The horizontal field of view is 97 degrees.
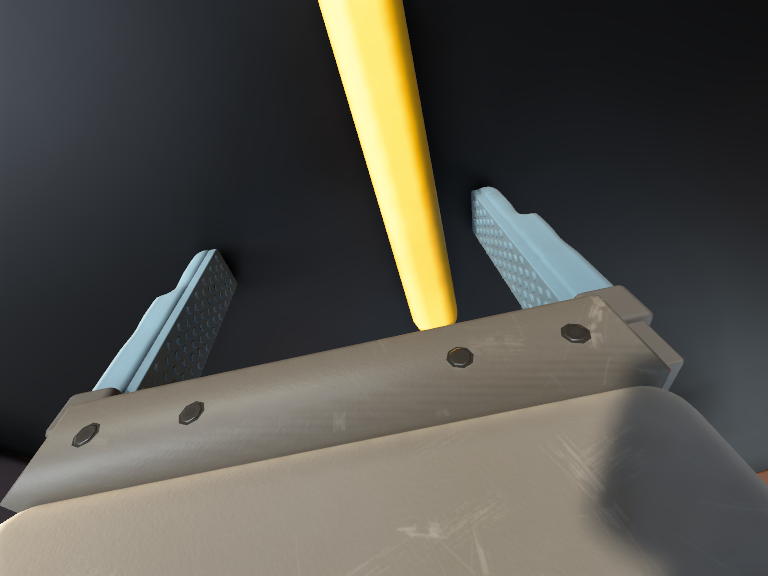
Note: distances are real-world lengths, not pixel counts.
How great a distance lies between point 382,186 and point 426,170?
1.6 centimetres

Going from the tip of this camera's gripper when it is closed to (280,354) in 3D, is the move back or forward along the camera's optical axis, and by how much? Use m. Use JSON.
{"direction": "forward", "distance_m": 0.040}

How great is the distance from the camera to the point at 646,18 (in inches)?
4.41

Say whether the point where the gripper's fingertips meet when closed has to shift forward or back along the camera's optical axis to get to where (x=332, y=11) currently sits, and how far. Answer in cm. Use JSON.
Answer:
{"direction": "back", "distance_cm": 6.3}

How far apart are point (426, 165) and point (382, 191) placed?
0.017 meters

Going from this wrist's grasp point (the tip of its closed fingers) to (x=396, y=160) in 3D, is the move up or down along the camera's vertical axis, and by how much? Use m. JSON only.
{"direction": "up", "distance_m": 0.020}

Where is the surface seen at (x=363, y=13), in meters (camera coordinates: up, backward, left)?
(0.071, -0.087, 0.005)

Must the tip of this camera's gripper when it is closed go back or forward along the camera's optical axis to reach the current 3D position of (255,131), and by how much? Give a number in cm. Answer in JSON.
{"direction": "back", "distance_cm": 3.0}

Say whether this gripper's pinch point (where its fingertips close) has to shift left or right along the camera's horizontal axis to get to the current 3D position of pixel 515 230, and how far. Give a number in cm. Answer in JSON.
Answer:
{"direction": "right", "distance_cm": 6.0}

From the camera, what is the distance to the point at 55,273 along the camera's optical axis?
0.146m

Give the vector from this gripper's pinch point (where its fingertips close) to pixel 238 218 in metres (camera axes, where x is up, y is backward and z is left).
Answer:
(0.007, 0.011, 0.044)

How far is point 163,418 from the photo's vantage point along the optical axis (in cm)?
6.3

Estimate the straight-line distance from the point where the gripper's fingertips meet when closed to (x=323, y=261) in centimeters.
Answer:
1.6

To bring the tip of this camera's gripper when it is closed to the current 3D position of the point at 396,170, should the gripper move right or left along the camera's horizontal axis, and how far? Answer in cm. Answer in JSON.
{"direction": "right", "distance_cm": 2.0}

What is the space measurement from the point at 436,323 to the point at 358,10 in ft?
0.383

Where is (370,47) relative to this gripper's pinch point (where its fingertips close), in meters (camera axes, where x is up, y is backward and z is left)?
(0.043, 0.059, -0.012)

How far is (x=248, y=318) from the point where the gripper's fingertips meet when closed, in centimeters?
6.9

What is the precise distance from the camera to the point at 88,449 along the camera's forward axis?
6.1 cm

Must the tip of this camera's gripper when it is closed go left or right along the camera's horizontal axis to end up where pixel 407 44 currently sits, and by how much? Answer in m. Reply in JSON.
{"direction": "right", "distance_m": 0.023}

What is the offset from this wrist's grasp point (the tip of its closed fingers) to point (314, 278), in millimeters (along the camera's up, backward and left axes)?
(-17, -11, 17)
